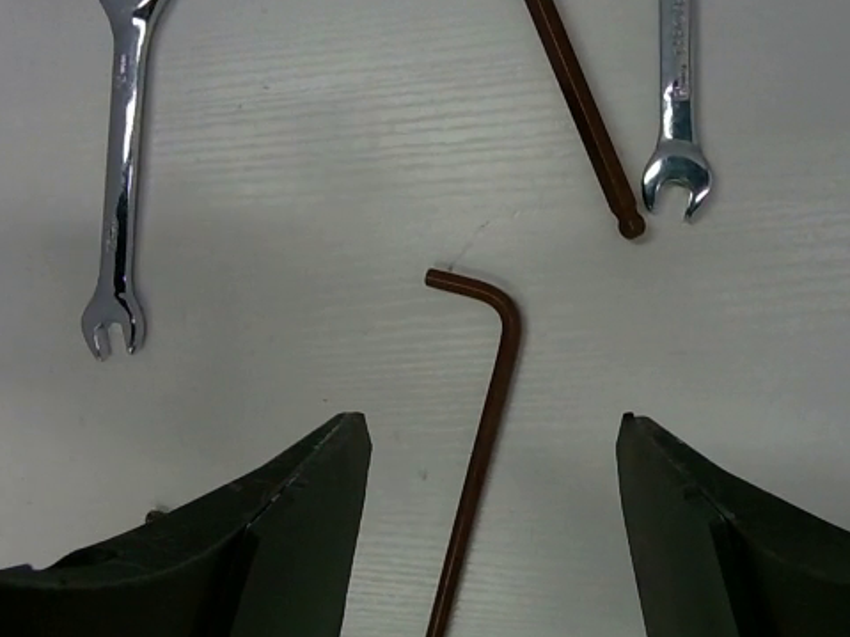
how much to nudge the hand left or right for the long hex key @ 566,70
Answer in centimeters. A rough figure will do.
Estimate: 2 cm right.
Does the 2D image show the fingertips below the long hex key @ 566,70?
Yes.
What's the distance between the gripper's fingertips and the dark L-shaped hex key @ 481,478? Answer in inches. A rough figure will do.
3 in away.
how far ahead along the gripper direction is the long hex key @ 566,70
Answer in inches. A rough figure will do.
Still 4 in.
